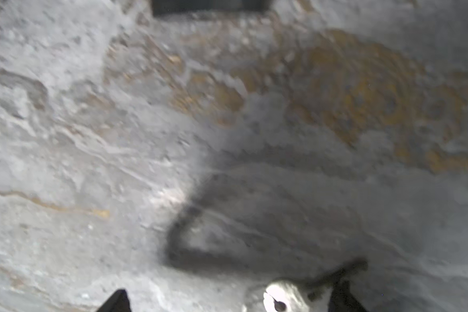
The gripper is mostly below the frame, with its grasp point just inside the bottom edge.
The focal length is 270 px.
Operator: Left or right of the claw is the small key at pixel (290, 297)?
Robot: Right.
